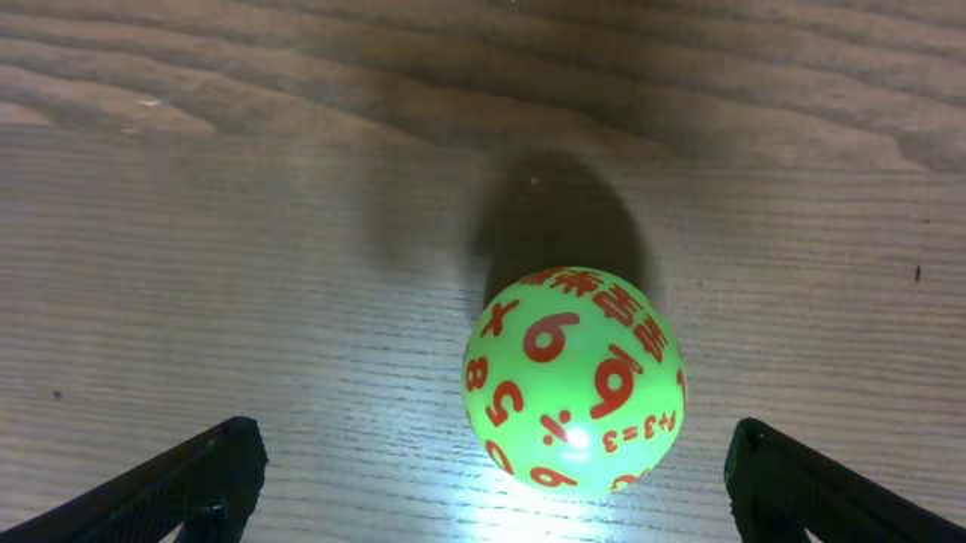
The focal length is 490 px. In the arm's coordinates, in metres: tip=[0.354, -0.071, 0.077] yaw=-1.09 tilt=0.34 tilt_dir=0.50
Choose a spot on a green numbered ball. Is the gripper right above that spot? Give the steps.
Green numbered ball: at (575, 383)
Spot straight below the gripper: (484, 387)
Error right in the picture ≈ 0.022 m
Error up in the picture ≈ 0.005 m
Picture right, in the arm's axes = (cos(yaw), sin(yaw)) = (cos(-1.09), sin(-1.09)) = (0.462, -0.887)
Picture up, in the arm's axes = (-sin(yaw), cos(yaw)) = (0.887, 0.462)
Move = error right × picture right + error up × picture up = 0.022 × (0.462, -0.887) + 0.005 × (0.887, 0.462) = (0.015, -0.017) m
New position = tip + move = (0.354, -0.071) + (0.015, -0.017) = (0.369, -0.088) m
Length of the move = √(0.015² + (-0.017)²) = 0.023 m
Lined up (within 0.02 m)? 0.023 ≥ 0.02, so no
